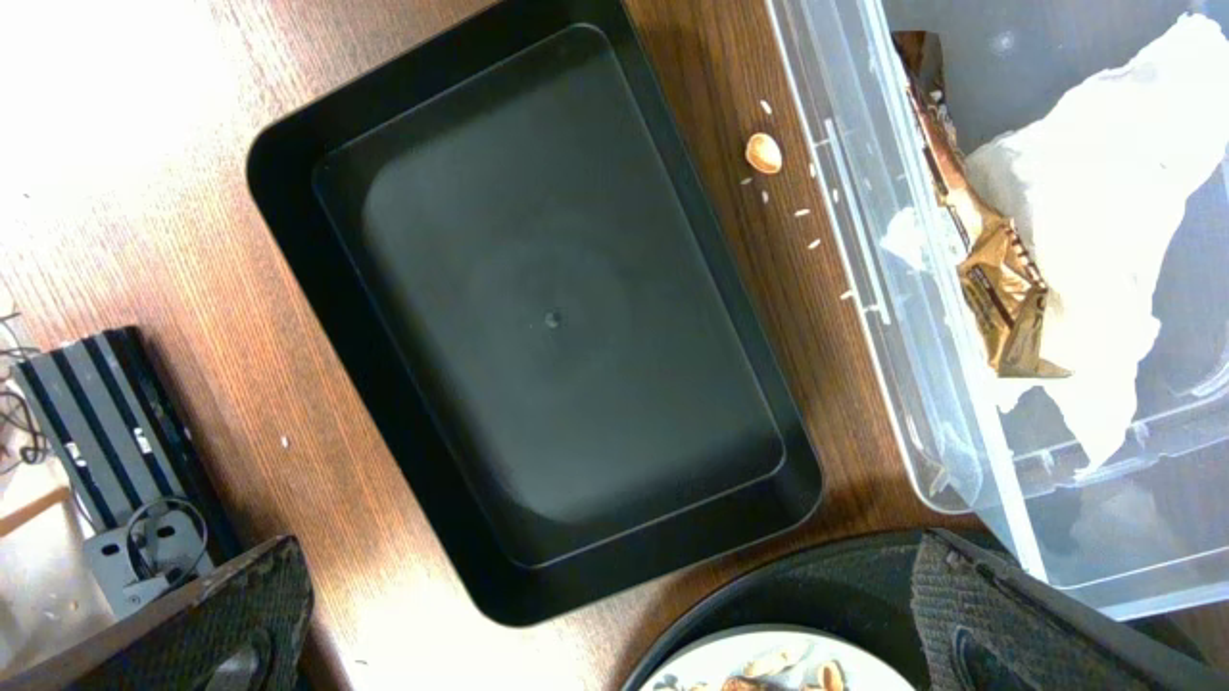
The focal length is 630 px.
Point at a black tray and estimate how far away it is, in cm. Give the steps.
Location: (481, 194)
Opposite edges: (415, 50), (652, 577)
Apparent size = sqrt((652 - 415)**2 + (577 - 50)**2) = 578 px
True size ~ 27.6 cm
Depth = focal length * true size / apparent size = 630 * 27.6 / 578 = 30.1 cm
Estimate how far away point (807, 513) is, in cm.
30.0
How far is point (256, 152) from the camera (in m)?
0.28
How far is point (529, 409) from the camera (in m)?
0.34
